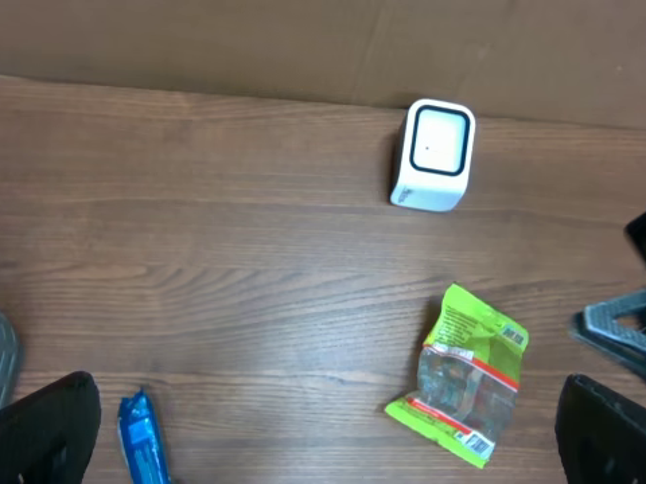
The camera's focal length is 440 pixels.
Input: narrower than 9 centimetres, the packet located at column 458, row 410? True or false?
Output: false
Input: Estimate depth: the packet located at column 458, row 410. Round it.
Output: about 52 centimetres
